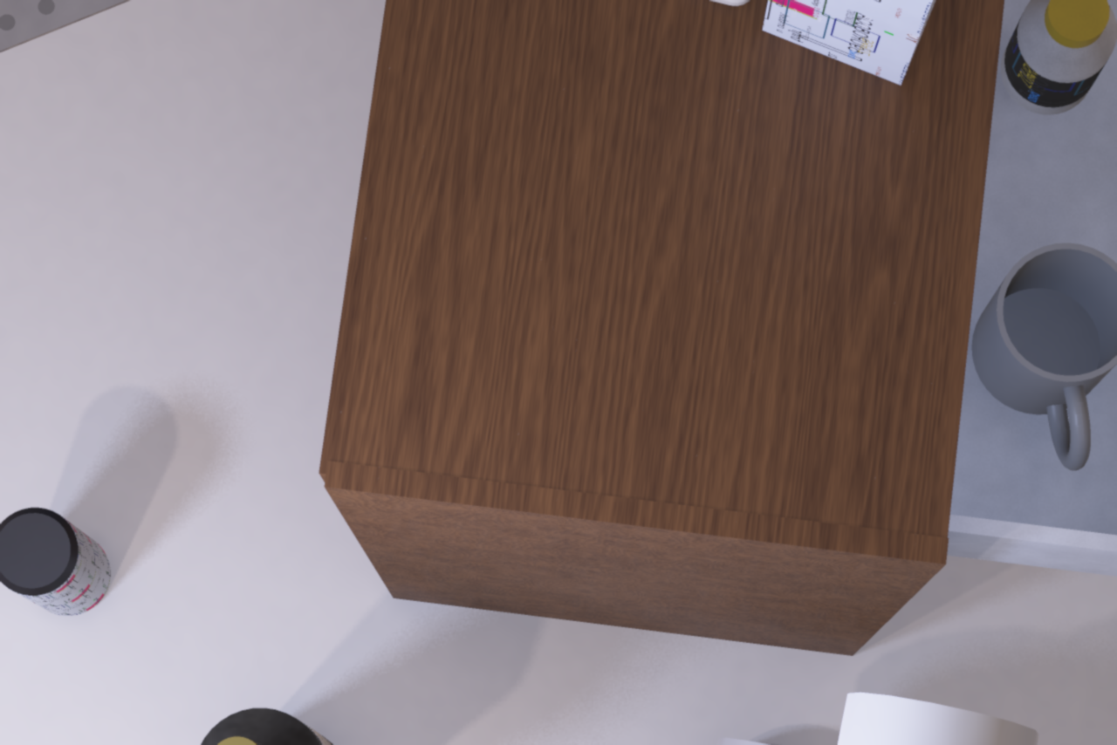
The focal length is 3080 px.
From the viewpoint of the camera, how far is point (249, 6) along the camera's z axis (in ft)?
6.65

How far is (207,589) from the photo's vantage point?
196.0 centimetres

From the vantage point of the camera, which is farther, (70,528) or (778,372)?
(70,528)

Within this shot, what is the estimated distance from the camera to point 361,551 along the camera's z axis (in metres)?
1.96

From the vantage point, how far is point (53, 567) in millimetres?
1829

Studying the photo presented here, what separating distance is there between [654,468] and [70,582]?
0.53 meters

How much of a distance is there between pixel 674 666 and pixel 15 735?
41.8cm

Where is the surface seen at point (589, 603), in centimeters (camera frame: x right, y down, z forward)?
(1.8, 13.7, 183.0)

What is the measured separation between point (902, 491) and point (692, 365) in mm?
115

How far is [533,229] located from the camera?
1.47 metres

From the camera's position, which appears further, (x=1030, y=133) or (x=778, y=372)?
(x=1030, y=133)

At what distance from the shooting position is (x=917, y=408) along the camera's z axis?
1.45 metres

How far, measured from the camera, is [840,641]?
73.48 inches

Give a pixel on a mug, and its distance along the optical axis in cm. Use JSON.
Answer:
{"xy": [1054, 338], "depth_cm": 157.8}

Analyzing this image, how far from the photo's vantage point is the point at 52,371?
1.99 meters

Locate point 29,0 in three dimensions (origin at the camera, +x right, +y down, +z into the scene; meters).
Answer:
(-0.464, -0.326, 2.703)

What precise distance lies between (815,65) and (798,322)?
12.6 cm

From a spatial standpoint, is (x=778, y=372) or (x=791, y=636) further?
(x=791, y=636)
